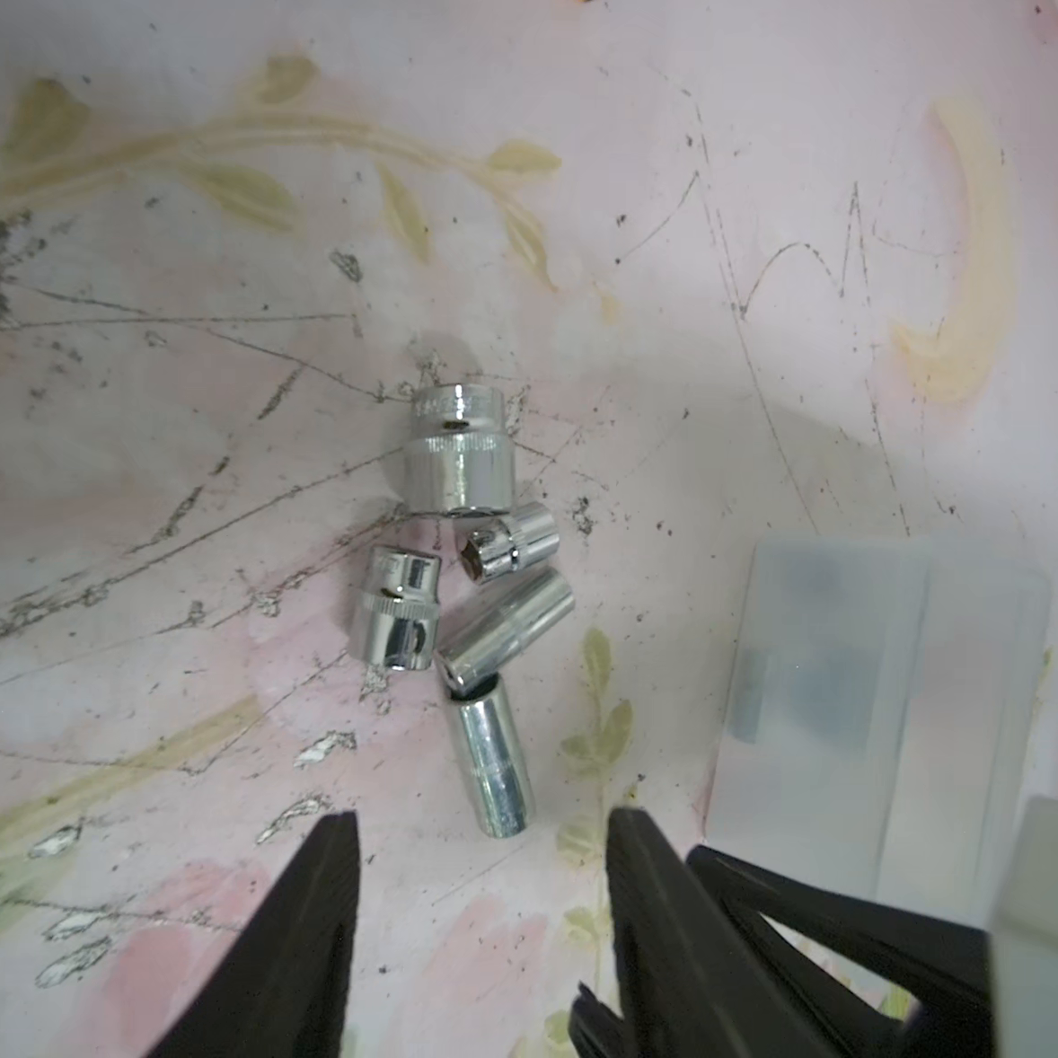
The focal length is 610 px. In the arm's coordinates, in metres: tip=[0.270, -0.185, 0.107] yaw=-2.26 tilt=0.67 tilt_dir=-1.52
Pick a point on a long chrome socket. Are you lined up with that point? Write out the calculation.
Long chrome socket: at (533, 603)
Where the gripper would land if it went straight down: (319, 682)
Gap right in the image ≈ 0.065 m
Gap up in the image ≈ 0.017 m
Image right, in the arm's axes = (cos(yaw), sin(yaw)) = (cos(-2.26), sin(-2.26)) = (-0.636, -0.772)
Image up, in the arm's axes = (-sin(yaw), cos(yaw)) = (0.772, -0.636)
Move = gap right * image right + gap up * image up = 0.065 * (-0.636, -0.772) + 0.017 * (0.772, -0.636) = (-0.028, -0.061) m
New position = tip + move = (0.270, -0.185) + (-0.028, -0.061) = (0.242, -0.246) m
Length of the move = sqrt((-0.028)^2 + (-0.061)^2) = 0.067 m
Lined up (within 0.02 m)? 0.067 >= 0.02, so no
